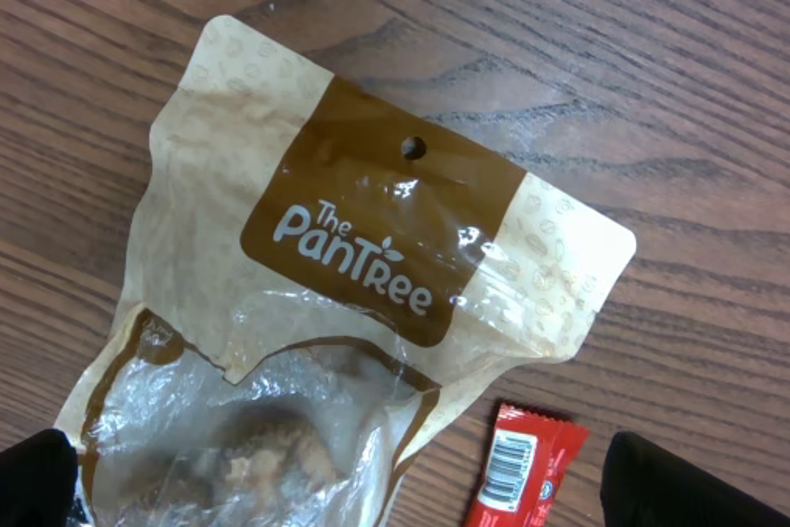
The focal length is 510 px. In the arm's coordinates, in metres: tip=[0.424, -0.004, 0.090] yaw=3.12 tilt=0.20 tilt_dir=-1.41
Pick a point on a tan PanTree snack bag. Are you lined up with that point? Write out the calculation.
Tan PanTree snack bag: at (364, 266)
Spot straight below the gripper: (337, 333)
Offset right in the picture ≈ 0.008 m
Offset up in the picture ≈ 0.022 m
Picture right, in the arm's axes = (cos(yaw), sin(yaw)) = (cos(3.12), sin(3.12)) = (-1.000, 0.022)
Picture up, in the arm's axes = (-sin(yaw), cos(yaw)) = (-0.022, -1.000)
Move = offset right · picture right + offset up · picture up = 0.008 · (-1.000, 0.022) + 0.022 · (-0.022, -1.000) = (-0.008, -0.022) m
Target = tip + move = (0.424, -0.004) + (-0.008, -0.022) = (0.416, -0.026) m
Distance to move = √((-0.008)² + (-0.022)²) = 0.023 m
Lined up (within 0.02 m)? 0.023 ≥ 0.02, so no
